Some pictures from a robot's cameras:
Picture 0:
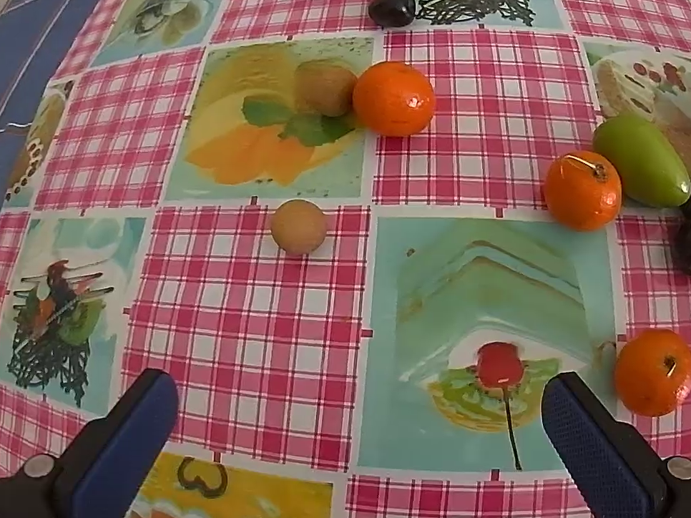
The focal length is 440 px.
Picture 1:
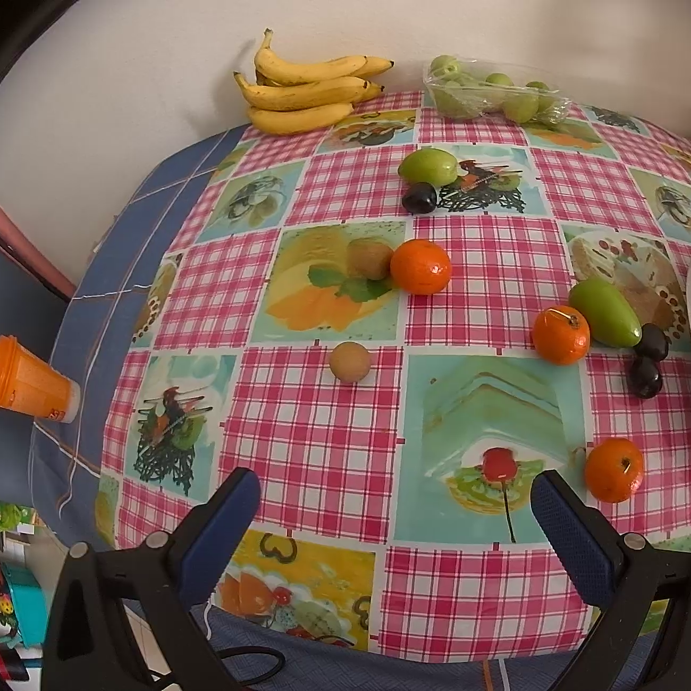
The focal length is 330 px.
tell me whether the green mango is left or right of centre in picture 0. right
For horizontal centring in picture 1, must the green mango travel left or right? left
